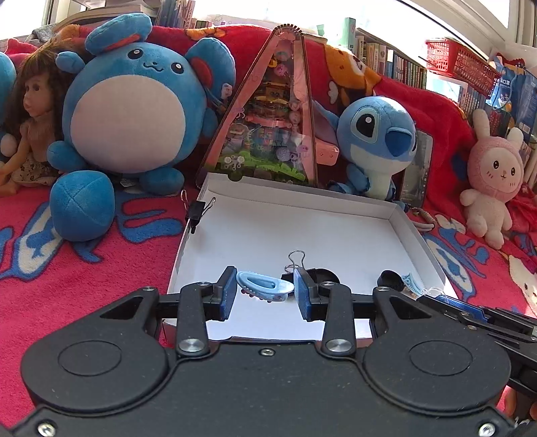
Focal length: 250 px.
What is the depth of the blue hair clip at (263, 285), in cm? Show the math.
Physical size ≈ 1.5 cm
Edge pixels: (261, 299), (266, 275)
Size in pixels = √((266 - 261)² + (299 - 275)²) = 25 px
Depth = focal length · physical size / size in pixels = 250 · 1.5 / 25 = 15.0 cm
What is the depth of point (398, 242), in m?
0.340
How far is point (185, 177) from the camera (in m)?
0.363
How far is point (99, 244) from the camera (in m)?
0.221
